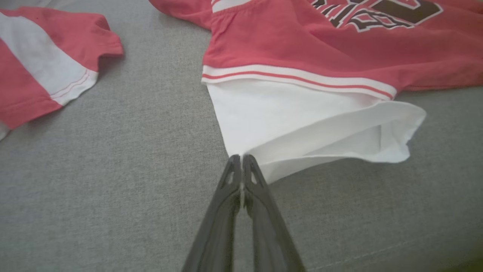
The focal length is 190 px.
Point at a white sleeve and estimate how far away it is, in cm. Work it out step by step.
Position in the image: (302, 124)
Edges: (219, 125), (409, 151)
Size in the image = √((409 − 219)² + (151 − 125)²) = 192 px
Real size ≈ 13.8 cm
Depth = focal length × real size / size in the image = 190 × 13.8 / 192 = 13.7 cm
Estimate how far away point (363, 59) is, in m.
0.159
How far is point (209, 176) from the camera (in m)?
0.130
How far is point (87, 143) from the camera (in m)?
0.140
